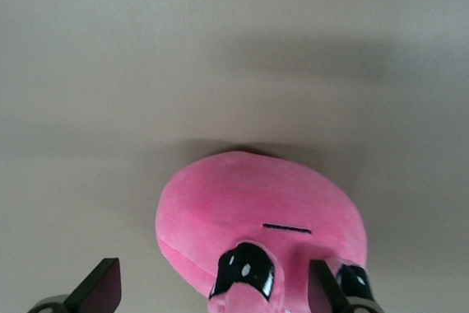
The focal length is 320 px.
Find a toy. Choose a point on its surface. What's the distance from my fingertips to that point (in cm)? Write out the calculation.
Where the fingertips would meet: pixel (214, 278), depth ≈ 16.4 cm
Toy: pixel (243, 220), depth ≈ 21.8 cm
Ahead = object depth - fingertip depth = 21.8 - 16.4 = 5.4 cm
Right of the fingertips ≈ 1.7 cm
Down from the fingertips ≈ -1.9 cm
Straight-line distance = sqrt(ahead^2 + right^2 + down^2) = sqrt(5.4^2 + 1.7^2 + (-1.9)^2) = 6.0 cm
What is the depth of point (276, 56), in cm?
29.1
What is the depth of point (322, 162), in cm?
33.1
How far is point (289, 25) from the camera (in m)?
0.28
